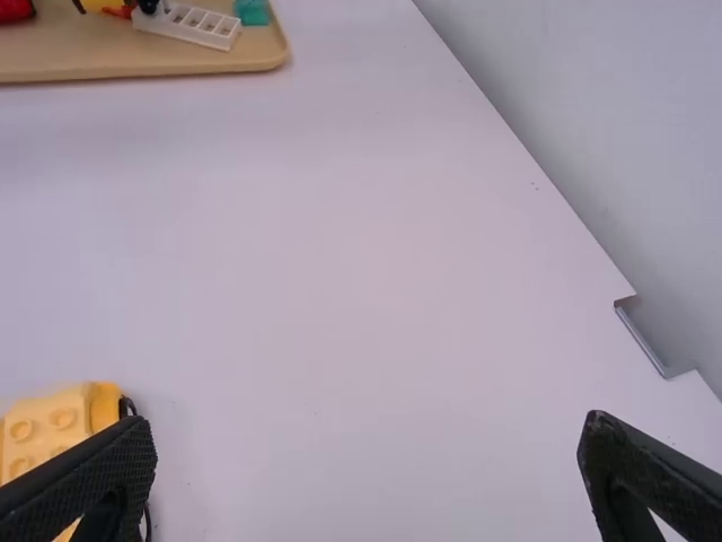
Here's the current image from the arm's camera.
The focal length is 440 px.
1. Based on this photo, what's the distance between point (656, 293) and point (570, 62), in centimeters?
22 centimeters
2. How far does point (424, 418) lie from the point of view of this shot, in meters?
0.27 meters
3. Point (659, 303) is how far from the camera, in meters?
0.36 meters
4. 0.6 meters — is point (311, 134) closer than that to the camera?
Yes
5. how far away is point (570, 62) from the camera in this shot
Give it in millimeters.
396 millimeters
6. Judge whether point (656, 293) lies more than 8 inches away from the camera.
Yes
